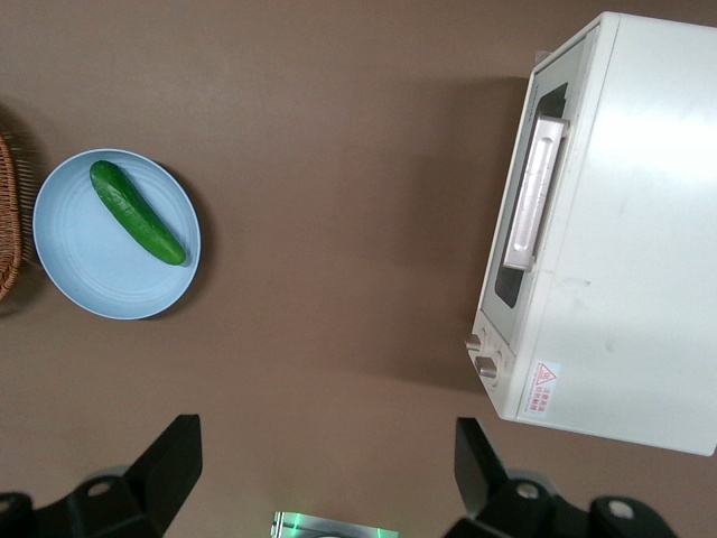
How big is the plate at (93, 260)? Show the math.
True span ≈ 22.7 cm
Edges: (117, 149), (117, 318)
Apparent span = 318 - 149 = 169 px
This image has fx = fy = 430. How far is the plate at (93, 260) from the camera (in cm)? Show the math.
Depth = focal length × true span / apparent span = 430 × 22.7 / 169 = 57.8 cm
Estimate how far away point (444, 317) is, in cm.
59.8
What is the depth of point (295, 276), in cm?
59.5
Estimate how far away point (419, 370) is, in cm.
61.4
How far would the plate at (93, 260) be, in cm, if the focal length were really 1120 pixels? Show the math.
Depth = focal length × true span / apparent span = 1120 × 22.7 / 169 = 150.4 cm
